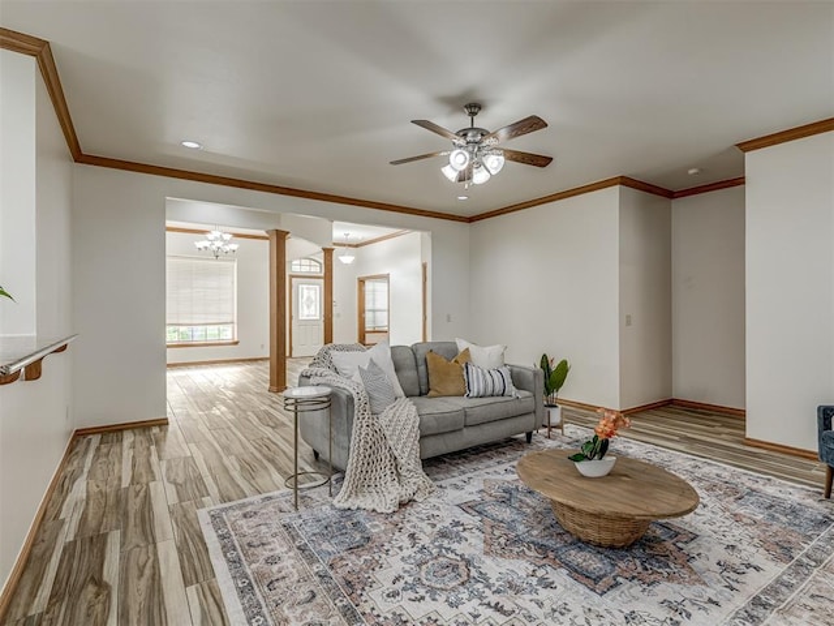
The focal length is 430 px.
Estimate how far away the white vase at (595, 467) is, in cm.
233.0
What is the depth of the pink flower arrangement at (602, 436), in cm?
229.3
